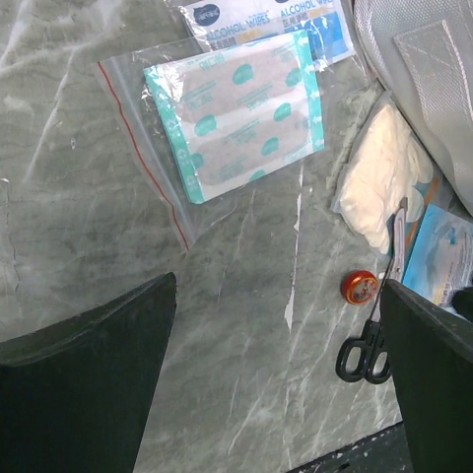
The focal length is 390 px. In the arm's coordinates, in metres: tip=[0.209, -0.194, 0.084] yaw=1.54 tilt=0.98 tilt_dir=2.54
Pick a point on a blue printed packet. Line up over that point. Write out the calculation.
Blue printed packet: pixel (239, 107)
Going straight down, the gripper lands at: (197, 260)
Error right in the image: about 0.015 m
Error up in the image: about 0.077 m
Image right, in the arm's axes = (cos(yaw), sin(yaw)) = (cos(1.54), sin(1.54)) = (0.031, 1.000)
Image up, in the arm's axes = (-sin(yaw), cos(yaw)) = (-1.000, 0.031)
Move = error right * image right + error up * image up = 0.015 * (0.031, 1.000) + 0.077 * (-1.000, 0.031) = (-0.077, 0.017) m
Goal = tip + move = (0.209, -0.194) + (-0.077, 0.017) = (0.132, -0.177) m
Distance to move = sqrt((-0.077)^2 + 0.017^2) = 0.079 m
Lined up already (within 0.02 m)? 0.079 >= 0.02, so no
